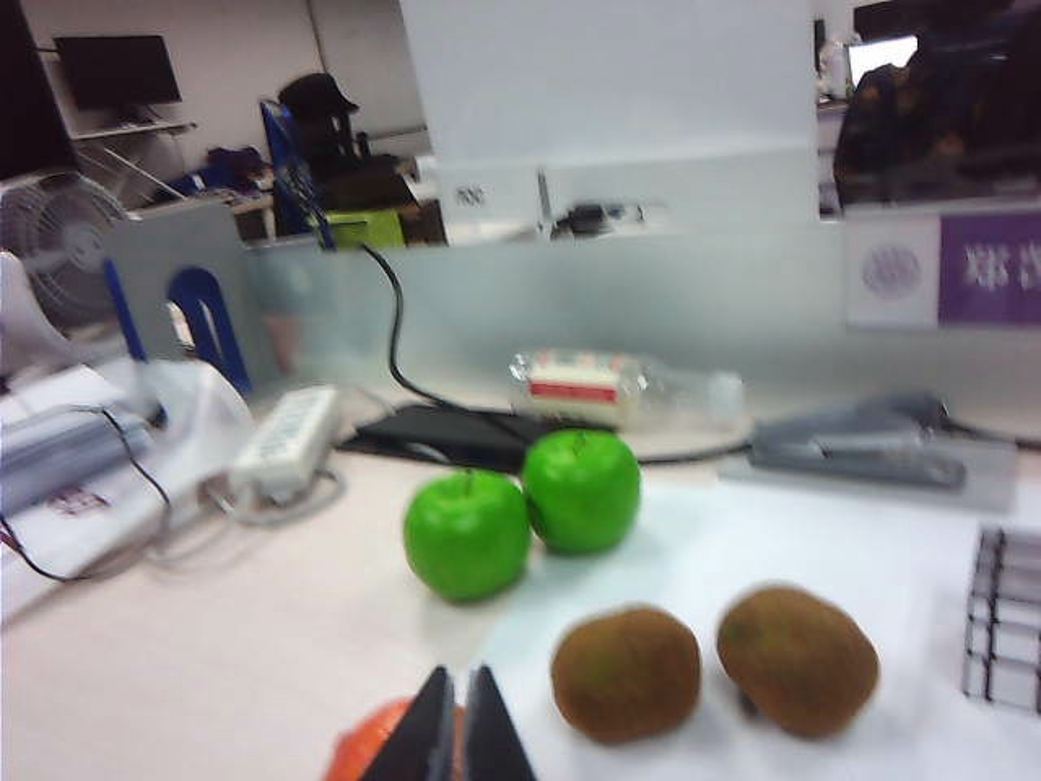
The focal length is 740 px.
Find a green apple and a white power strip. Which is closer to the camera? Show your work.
Green apple: at (579, 475), depth: about 45.5 cm
White power strip: at (287, 448), depth: about 63.6 cm
Comparison: 45.5 < 63.6
Answer: green apple
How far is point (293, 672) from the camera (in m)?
0.428
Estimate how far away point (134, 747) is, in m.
0.394
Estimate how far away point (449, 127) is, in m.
0.963
